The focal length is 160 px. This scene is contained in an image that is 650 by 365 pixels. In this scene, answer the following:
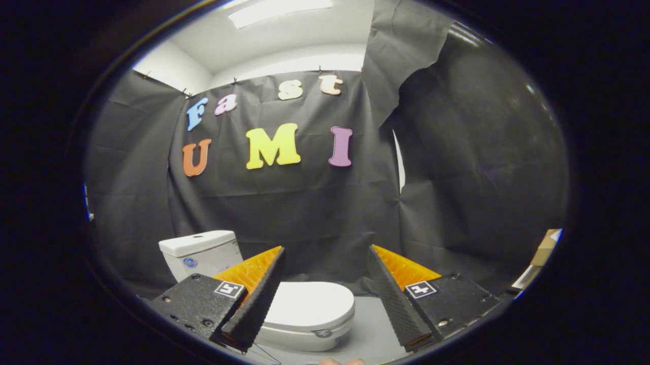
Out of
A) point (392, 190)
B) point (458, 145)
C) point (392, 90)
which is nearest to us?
point (458, 145)

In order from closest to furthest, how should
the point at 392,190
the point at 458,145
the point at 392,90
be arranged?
the point at 458,145 → the point at 392,90 → the point at 392,190

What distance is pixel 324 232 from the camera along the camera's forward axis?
1.135 meters

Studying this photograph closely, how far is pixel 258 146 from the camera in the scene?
1063 mm

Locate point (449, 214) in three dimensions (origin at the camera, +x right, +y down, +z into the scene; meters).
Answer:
(0.484, 0.135, 0.517)

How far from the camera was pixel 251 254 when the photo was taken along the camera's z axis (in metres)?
1.075

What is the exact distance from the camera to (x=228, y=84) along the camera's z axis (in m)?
1.060

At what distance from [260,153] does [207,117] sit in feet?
2.480

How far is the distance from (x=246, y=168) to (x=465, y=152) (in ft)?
4.086

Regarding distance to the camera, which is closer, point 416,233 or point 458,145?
point 458,145

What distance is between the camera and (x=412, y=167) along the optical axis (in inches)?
31.20

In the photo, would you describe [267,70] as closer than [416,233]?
No

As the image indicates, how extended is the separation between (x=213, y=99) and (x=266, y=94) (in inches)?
23.37

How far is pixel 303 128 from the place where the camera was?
1.088 m

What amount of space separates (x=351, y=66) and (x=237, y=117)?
122.2cm

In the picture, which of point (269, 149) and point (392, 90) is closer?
point (392, 90)

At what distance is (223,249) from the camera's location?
51.8 centimetres

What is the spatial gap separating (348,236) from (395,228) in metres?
0.346

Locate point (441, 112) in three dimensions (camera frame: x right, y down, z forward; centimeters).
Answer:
(42.8, -32.2, 45.0)

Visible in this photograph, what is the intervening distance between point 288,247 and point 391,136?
3.783ft

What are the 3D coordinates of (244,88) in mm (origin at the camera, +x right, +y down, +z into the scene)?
(-780, -1022, 1077)

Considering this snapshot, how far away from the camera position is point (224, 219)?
1.035 m

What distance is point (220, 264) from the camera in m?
0.458
